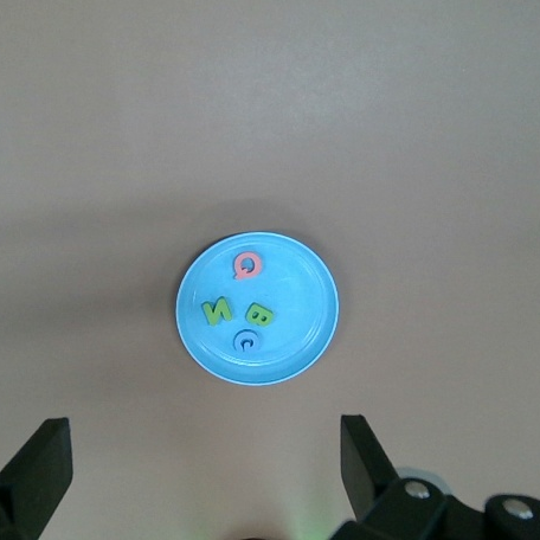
the blue plate, width Around 199 millimetres.
How far from the camera would you say the blue plate is? Around 575 millimetres.
